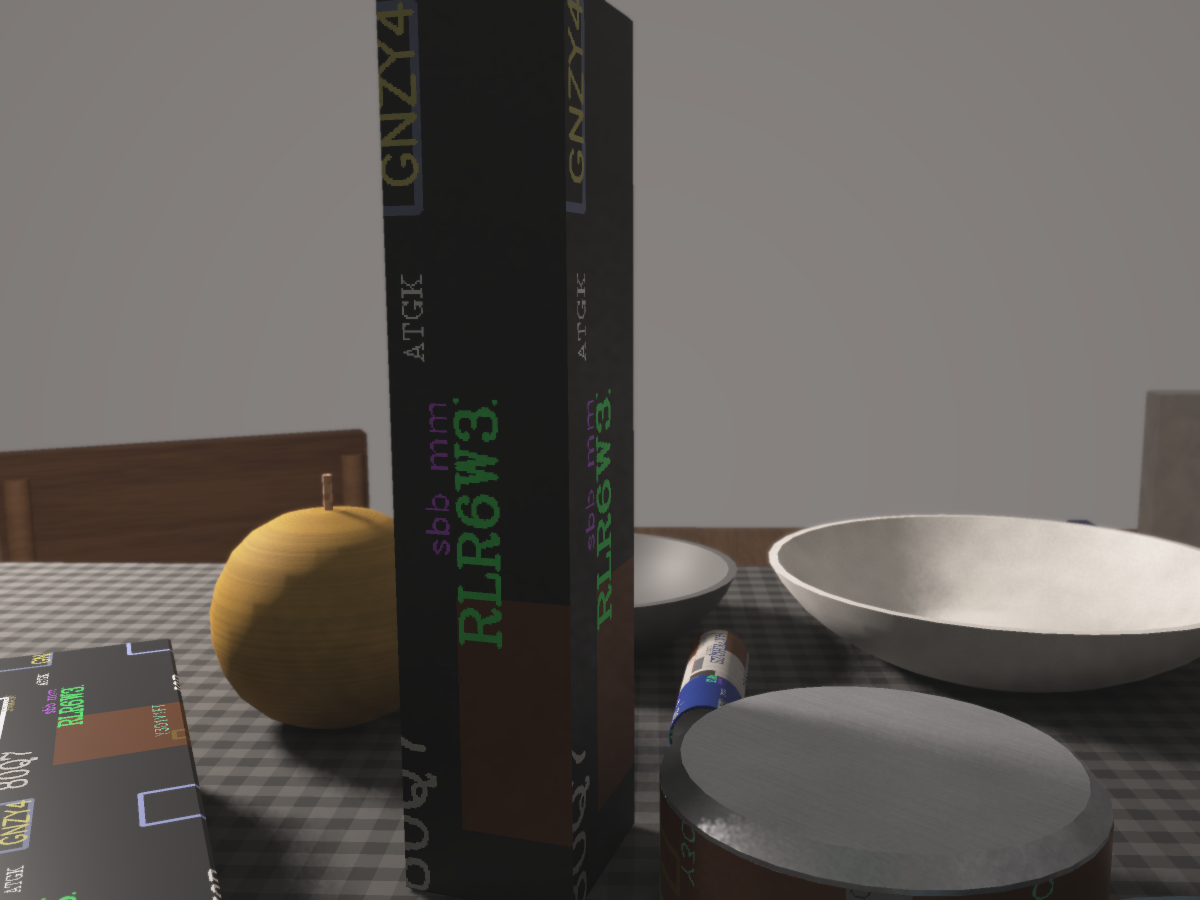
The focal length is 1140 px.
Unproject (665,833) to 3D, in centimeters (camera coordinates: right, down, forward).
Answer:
(1.3, 7.3, 21.8)

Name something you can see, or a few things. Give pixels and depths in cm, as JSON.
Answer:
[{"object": "can", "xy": [877, 803], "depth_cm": 20.4}]

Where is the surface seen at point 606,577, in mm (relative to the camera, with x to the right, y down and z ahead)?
(1, 27, 241)

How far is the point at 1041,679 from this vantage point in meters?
0.326

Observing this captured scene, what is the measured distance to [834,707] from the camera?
0.249m

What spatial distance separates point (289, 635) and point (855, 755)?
152mm

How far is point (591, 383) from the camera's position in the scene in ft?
0.743

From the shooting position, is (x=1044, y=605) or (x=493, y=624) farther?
(x=1044, y=605)

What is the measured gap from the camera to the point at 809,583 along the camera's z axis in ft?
1.345

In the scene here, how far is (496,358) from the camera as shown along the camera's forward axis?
0.713 feet

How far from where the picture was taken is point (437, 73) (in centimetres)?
21.3

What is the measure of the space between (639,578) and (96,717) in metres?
0.233

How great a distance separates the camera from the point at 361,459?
144.2cm

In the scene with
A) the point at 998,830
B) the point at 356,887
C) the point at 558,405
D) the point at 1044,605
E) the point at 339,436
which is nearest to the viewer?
the point at 998,830

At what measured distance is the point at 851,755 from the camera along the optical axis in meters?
0.224

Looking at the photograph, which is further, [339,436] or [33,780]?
[339,436]

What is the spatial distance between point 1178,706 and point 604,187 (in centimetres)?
24.3

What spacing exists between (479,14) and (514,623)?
115 millimetres
